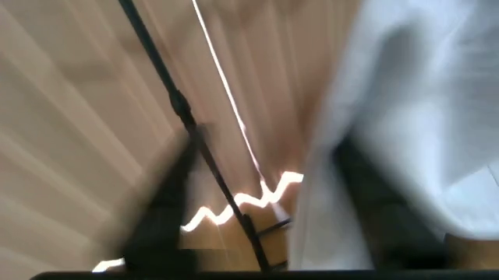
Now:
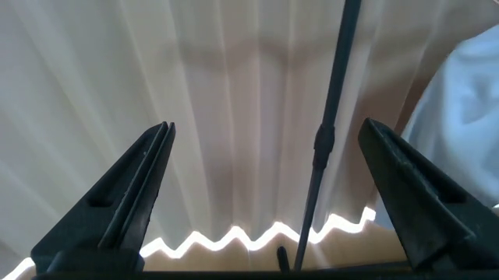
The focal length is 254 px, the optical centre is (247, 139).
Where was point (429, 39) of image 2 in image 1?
out of view
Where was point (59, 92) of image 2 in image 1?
out of view
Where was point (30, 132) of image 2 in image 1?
out of view
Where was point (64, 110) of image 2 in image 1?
out of view
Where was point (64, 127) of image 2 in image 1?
out of view
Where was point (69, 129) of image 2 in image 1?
out of view
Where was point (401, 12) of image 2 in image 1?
out of view
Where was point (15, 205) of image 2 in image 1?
out of view
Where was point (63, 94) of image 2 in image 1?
out of view
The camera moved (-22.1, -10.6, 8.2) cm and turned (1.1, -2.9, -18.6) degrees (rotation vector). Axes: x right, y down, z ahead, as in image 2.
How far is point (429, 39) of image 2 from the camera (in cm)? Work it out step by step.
Match in image 1: out of view, so can't triangulate
Depth ≈ 55.9 cm
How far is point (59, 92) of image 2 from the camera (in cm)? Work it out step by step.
Match in image 1: out of view, so can't triangulate
Depth ≈ 55.0 cm
